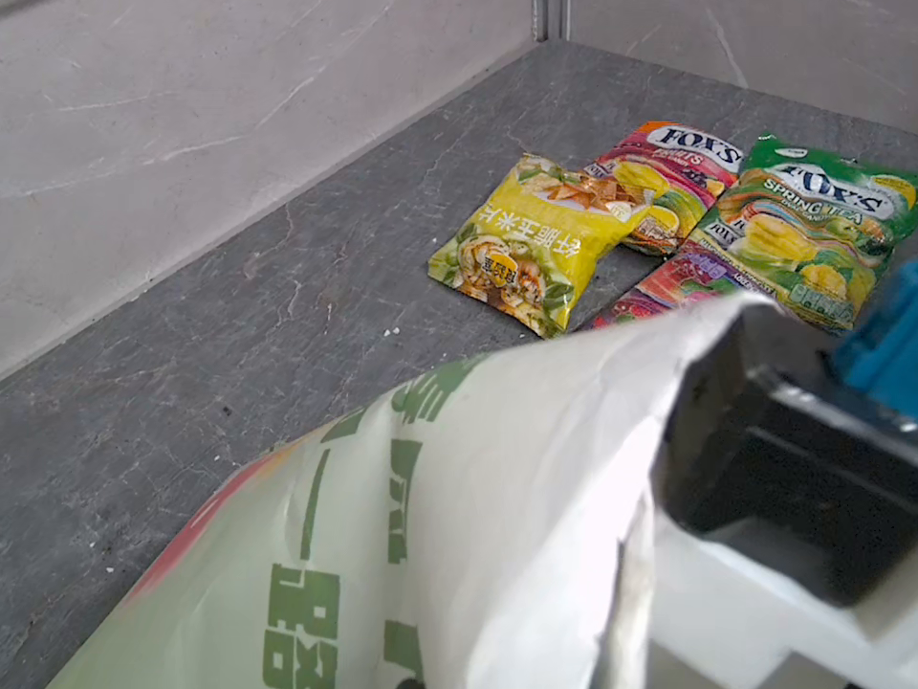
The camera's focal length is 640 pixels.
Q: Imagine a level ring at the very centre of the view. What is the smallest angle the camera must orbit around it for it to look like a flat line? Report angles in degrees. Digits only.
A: 45
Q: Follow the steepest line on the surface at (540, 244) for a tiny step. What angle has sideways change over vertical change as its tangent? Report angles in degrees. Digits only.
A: 70
